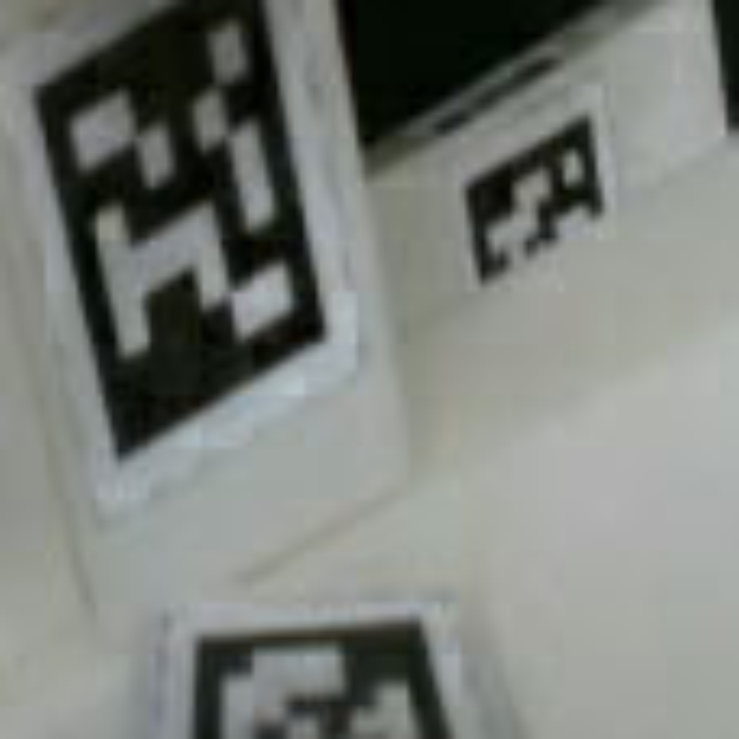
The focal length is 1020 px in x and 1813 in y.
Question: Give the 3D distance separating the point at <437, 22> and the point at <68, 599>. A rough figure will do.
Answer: About 11 centimeters, straight-line.

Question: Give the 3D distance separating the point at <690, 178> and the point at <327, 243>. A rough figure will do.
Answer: About 5 centimeters, straight-line.

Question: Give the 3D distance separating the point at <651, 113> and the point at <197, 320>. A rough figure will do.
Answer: About 9 centimeters, straight-line.

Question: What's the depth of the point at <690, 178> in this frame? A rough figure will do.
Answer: 12 centimeters, roughly.

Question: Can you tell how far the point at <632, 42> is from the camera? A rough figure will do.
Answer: 16 centimeters, roughly.

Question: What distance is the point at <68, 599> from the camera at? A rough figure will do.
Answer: Close to 10 centimeters.

